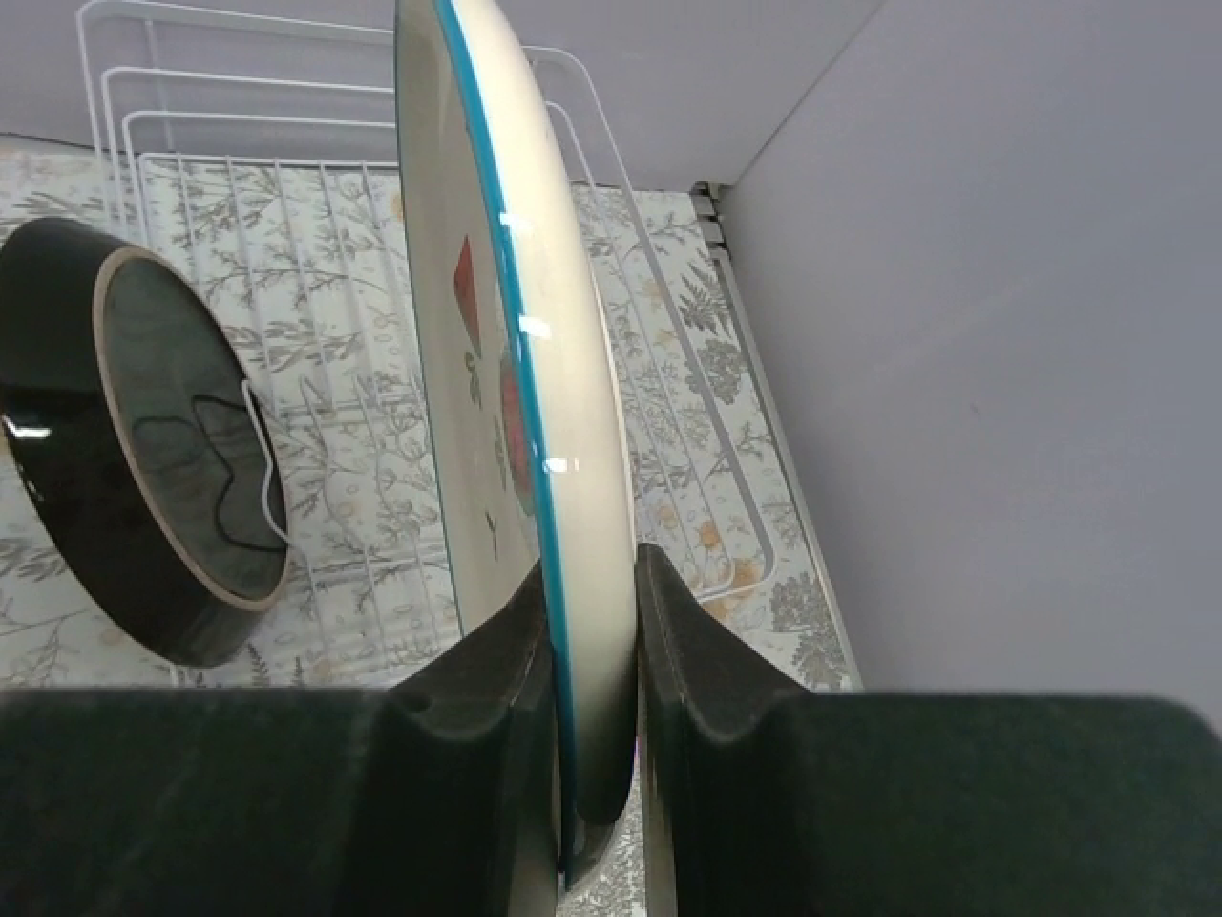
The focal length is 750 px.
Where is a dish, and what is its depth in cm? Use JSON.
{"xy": [134, 438], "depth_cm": 26.5}
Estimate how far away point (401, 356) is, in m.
0.51
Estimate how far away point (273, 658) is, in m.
0.41
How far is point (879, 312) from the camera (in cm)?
56.7
